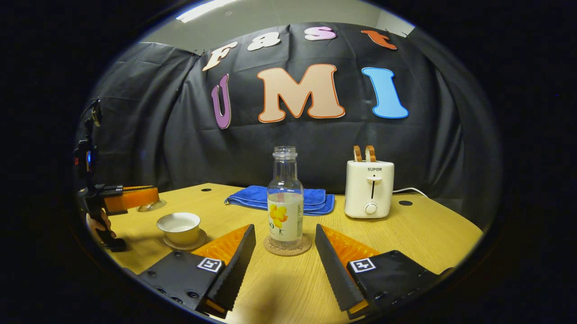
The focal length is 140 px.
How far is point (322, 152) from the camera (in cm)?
58.0
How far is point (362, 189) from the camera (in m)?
0.323
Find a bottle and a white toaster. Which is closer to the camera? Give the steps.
Bottle: at (285, 191), depth ≈ 21.0 cm
White toaster: at (369, 174), depth ≈ 31.0 cm
Compare the depths: 21.0 < 31.0
Answer: bottle
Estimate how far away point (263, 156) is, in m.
0.682
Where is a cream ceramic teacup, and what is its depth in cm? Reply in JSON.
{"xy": [179, 224], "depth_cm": 21.4}
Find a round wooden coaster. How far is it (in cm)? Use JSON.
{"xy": [287, 252], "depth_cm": 21.4}
